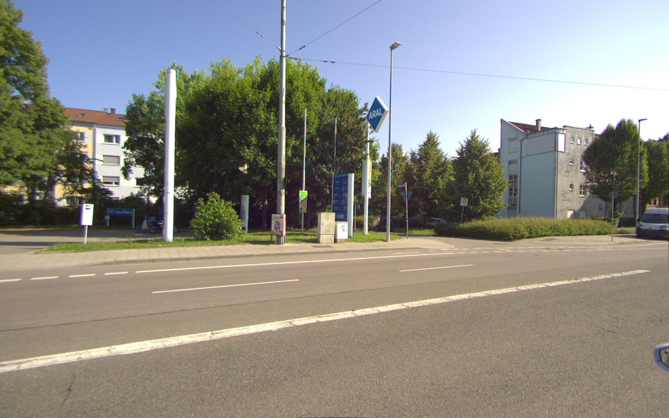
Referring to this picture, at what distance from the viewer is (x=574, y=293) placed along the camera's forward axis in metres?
6.60

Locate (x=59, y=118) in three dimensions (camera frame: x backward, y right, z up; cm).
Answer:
(-2516, -2036, 653)

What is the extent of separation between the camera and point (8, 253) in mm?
10857

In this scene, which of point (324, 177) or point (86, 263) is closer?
point (86, 263)

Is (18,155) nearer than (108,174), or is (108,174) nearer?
(18,155)

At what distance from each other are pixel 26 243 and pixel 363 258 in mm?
13314

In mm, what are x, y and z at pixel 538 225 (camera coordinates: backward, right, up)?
(-25212, 14805, -971)

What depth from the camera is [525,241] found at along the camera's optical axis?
20745 mm

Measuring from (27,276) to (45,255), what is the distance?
3.34 metres

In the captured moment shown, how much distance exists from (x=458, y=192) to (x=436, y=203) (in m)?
2.38

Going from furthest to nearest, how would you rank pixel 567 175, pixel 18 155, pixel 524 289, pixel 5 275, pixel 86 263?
pixel 567 175, pixel 18 155, pixel 86 263, pixel 5 275, pixel 524 289

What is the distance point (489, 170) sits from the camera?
2891cm

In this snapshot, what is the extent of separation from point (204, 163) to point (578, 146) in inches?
1413

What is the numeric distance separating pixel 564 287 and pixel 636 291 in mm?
1352

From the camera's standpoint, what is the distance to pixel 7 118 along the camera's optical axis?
19915 mm

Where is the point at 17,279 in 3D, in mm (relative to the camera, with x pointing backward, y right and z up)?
(-7618, -7087, -1446)

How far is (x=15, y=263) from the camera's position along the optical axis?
31.5 ft

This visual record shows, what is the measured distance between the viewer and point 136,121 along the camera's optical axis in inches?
1194

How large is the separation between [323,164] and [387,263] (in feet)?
38.4

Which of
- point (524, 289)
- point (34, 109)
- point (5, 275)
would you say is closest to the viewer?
point (524, 289)

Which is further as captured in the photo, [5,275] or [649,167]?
[649,167]

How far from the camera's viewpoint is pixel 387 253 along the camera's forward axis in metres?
13.3

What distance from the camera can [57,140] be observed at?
100 feet
